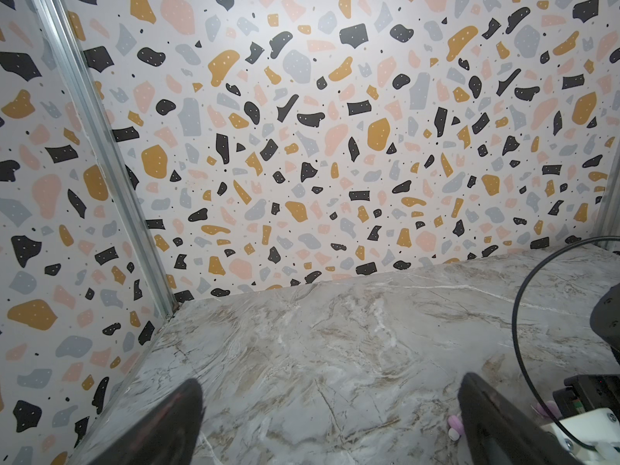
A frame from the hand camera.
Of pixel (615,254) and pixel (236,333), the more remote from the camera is pixel (615,254).
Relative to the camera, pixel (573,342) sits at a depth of 392 mm.
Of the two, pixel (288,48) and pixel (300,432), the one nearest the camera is pixel (300,432).
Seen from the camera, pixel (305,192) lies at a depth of 639 mm.
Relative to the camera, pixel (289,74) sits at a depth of 559 mm.
